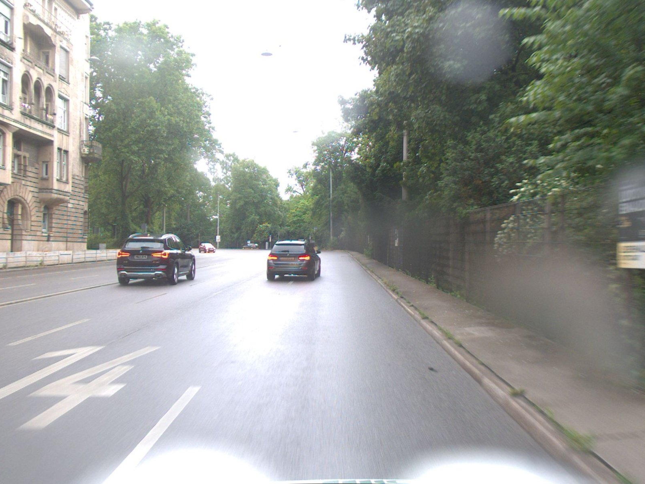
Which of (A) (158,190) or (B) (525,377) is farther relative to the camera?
(A) (158,190)

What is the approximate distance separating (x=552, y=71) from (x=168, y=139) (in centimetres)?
6569

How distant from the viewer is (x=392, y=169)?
3253cm

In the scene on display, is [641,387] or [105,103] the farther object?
[105,103]

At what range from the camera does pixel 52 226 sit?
45.9 m

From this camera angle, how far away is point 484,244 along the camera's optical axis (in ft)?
42.1

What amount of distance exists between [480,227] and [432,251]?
6624 millimetres

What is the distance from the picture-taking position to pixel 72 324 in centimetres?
1165

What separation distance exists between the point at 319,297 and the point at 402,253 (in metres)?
11.0

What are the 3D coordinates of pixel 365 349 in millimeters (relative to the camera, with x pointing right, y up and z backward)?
(598, -1432, -9103)

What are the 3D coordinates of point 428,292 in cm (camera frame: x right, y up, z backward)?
(277, -125, -1692)

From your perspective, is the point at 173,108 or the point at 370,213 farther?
the point at 173,108

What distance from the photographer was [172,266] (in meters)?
21.3

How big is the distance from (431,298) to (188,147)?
58.3 metres

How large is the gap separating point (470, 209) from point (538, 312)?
11.9ft

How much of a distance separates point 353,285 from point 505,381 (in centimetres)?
1480

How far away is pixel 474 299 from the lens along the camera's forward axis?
15.0 meters

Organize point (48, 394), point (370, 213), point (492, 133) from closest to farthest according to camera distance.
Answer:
point (48, 394)
point (492, 133)
point (370, 213)

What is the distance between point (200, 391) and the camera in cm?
665

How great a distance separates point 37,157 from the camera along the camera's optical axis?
43346 mm

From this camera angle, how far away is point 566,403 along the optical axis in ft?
18.1

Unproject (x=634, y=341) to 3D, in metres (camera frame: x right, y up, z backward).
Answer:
(3.15, -0.96, -6.51)

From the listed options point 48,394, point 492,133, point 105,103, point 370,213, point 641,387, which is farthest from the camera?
point 105,103
